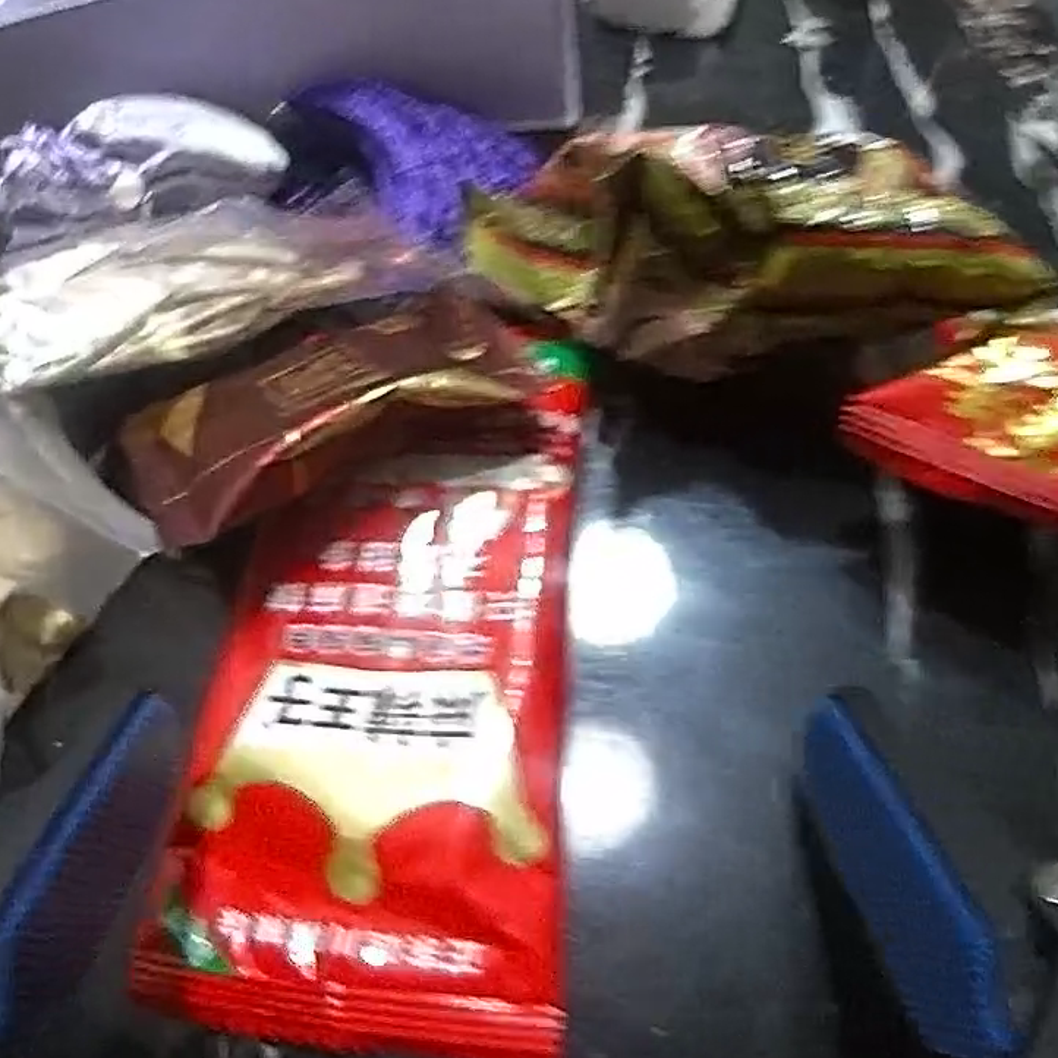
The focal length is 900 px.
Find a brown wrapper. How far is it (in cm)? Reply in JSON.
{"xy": [245, 443], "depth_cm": 13.5}
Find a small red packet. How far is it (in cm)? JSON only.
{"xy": [1026, 424], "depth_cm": 11.4}
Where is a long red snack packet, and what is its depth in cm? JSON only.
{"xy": [367, 874], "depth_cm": 11.1}
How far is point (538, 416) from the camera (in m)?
0.15
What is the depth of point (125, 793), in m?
0.09
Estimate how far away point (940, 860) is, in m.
0.07
